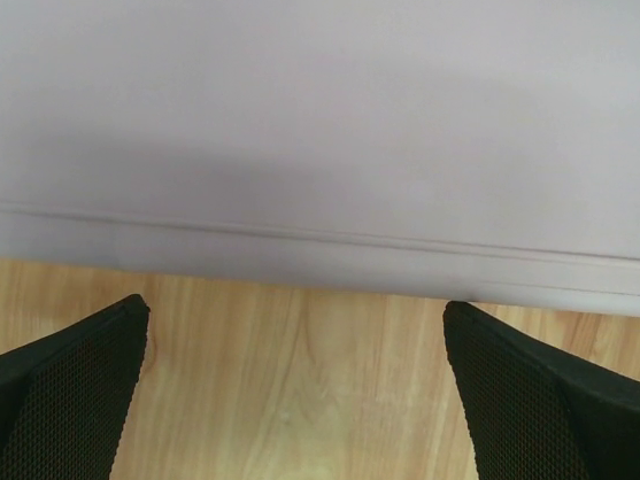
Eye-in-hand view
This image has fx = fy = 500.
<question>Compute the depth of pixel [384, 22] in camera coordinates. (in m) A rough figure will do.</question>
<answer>0.12 metres.</answer>
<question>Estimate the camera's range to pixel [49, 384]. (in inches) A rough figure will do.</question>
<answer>3 inches.</answer>
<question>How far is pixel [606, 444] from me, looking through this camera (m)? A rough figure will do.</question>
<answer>0.07 metres.</answer>
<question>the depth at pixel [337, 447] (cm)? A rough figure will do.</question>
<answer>22 centimetres.</answer>
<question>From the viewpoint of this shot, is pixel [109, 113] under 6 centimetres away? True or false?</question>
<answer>False.</answer>
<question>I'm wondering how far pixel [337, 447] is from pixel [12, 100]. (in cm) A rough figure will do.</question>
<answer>18 centimetres.</answer>
